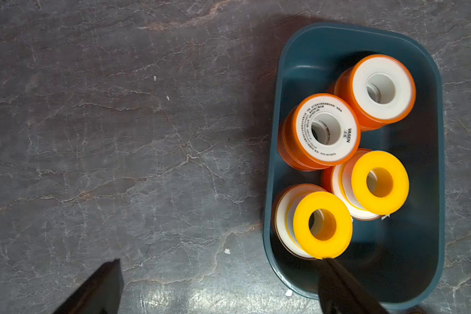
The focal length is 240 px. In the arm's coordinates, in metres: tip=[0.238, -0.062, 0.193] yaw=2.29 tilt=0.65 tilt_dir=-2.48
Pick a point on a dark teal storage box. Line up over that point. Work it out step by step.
Dark teal storage box: pixel (404, 257)
Where the gripper would land: (212, 212)
Offset right in the image: about 0.193 m
Offset up in the image: about -0.039 m
Image right, in the arm's axes = (cos(yaw), sin(yaw)) = (cos(2.29), sin(2.29)) = (-0.659, 0.752)
Image up, in the arm's axes = (-sin(yaw), cos(yaw)) = (-0.752, -0.659)
Move = offset right * image right + offset up * image up = 0.193 * (-0.659, 0.752) + (-0.039) * (-0.752, -0.659) = (-0.098, 0.171) m
Target = tip + move = (0.238, -0.062) + (-0.098, 0.171) = (0.140, 0.109) m
Length of the move = sqrt((-0.098)^2 + 0.171^2) = 0.197 m
Lined up already (within 0.02 m)? 0.197 >= 0.02, so no
